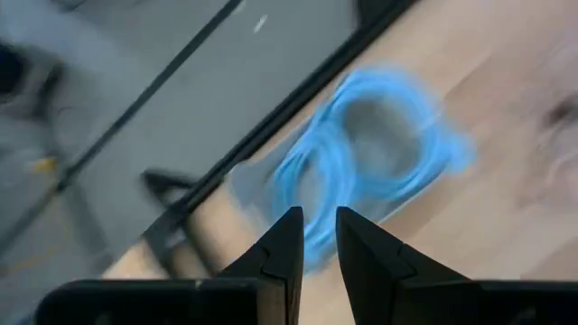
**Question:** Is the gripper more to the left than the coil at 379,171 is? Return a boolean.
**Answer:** true

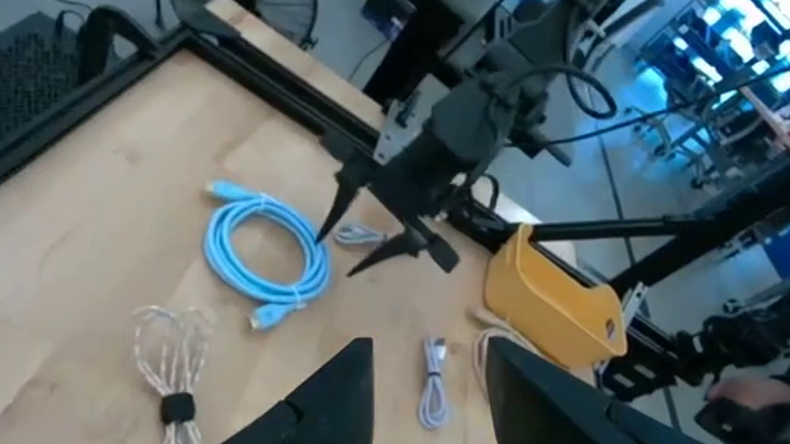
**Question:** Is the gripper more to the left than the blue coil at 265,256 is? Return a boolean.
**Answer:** false

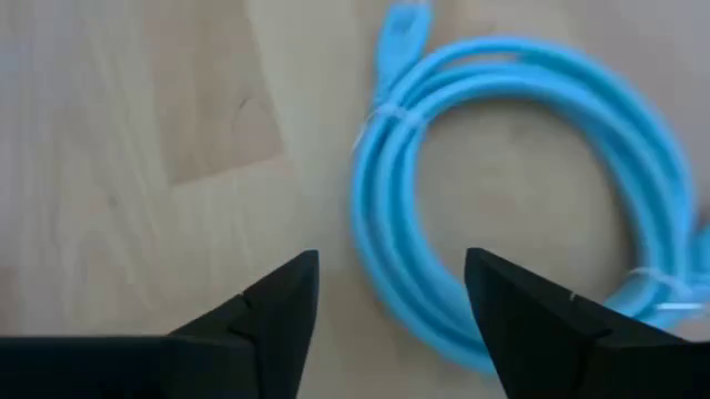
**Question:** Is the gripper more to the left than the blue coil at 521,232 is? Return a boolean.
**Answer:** true

